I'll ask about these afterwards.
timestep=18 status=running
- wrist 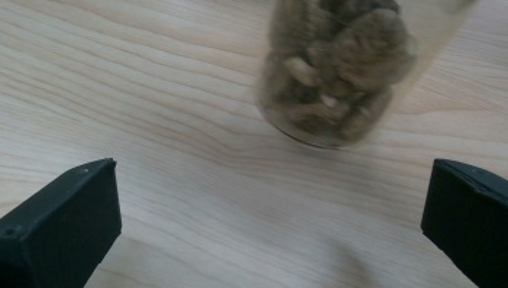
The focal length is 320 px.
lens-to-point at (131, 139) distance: 0.126 metres.
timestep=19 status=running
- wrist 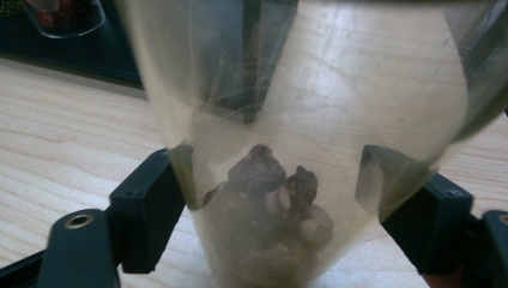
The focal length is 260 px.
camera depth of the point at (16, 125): 0.191 metres.
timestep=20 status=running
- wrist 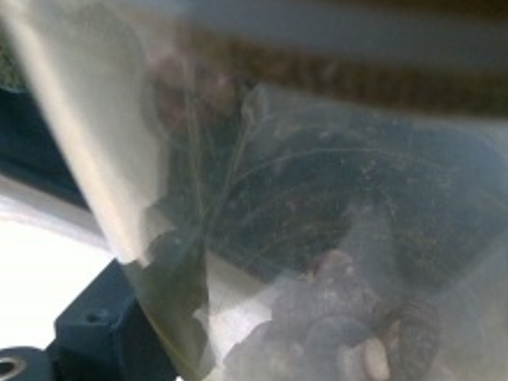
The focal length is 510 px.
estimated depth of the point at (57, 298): 0.198 metres.
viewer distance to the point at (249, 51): 0.198 metres.
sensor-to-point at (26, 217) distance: 0.226 metres.
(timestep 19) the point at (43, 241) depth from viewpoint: 0.141 metres.
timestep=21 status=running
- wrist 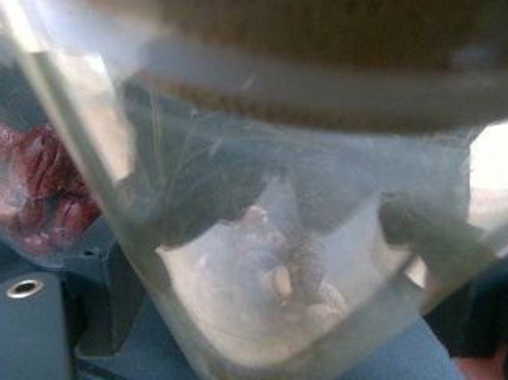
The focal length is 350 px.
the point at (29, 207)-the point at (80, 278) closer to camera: The point at (80, 278).
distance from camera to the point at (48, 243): 0.152 metres.
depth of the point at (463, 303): 0.072 metres.
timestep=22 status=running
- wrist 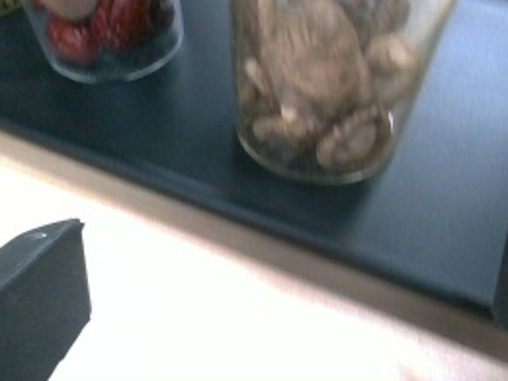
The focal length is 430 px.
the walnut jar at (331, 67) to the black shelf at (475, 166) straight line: 0.071 metres.
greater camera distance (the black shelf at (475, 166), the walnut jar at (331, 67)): The black shelf.
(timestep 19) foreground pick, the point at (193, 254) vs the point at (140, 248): The point at (140, 248).
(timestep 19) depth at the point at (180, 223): 0.149 metres.
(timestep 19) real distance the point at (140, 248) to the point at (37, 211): 0.127 metres.
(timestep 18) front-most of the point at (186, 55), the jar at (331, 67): The jar at (331, 67).
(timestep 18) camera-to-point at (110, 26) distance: 0.165 metres.
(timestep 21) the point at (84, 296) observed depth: 0.068 metres.
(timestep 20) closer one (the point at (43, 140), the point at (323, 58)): The point at (323, 58).
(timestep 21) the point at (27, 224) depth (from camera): 0.142 metres.
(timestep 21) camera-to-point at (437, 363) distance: 0.142 metres.
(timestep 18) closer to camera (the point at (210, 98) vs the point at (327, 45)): The point at (327, 45).
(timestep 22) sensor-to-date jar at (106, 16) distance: 0.168 metres.
